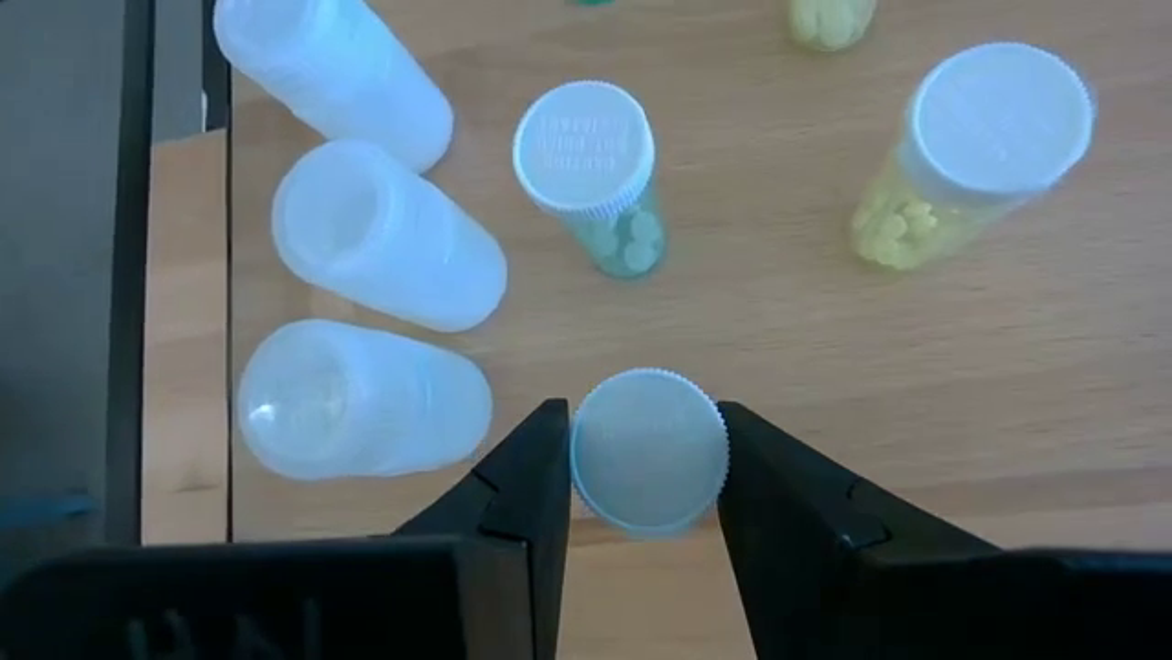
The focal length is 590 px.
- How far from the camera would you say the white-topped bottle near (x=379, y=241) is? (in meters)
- 0.118 meters
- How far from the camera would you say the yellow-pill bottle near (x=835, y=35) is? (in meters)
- 0.160 meters
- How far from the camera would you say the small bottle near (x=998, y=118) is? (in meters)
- 0.096 meters
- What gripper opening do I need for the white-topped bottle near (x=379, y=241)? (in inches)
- 1.2 inches
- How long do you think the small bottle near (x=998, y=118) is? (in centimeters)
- 5.8 centimeters
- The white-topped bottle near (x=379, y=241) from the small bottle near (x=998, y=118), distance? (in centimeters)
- 11.2 centimeters
